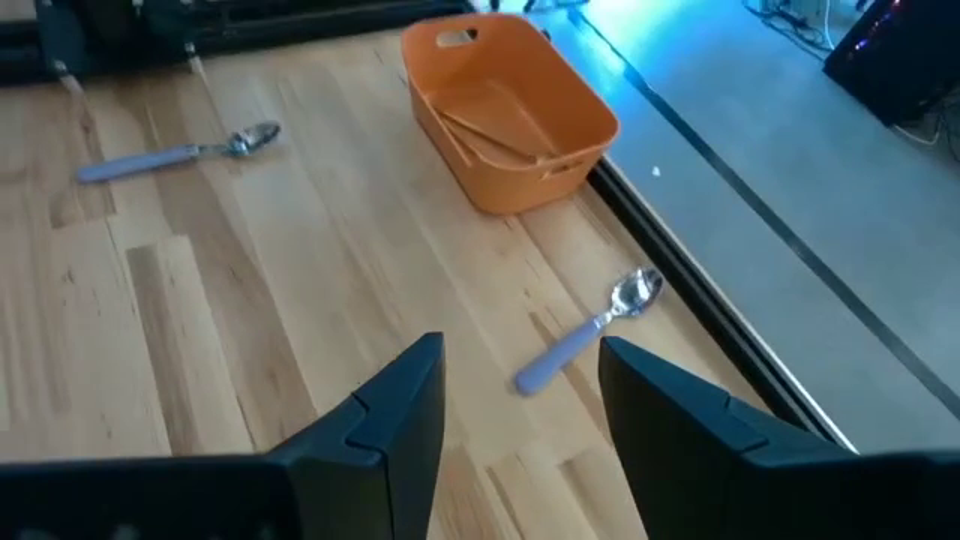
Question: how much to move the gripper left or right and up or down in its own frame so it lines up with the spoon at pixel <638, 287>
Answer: Right 120 millimetres, down 108 millimetres.

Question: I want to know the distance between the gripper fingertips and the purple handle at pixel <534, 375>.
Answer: 274 millimetres.

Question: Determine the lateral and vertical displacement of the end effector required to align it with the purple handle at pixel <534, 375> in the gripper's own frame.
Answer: Right 24 millimetres, down 152 millimetres.

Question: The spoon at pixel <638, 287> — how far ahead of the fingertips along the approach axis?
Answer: 299 millimetres.

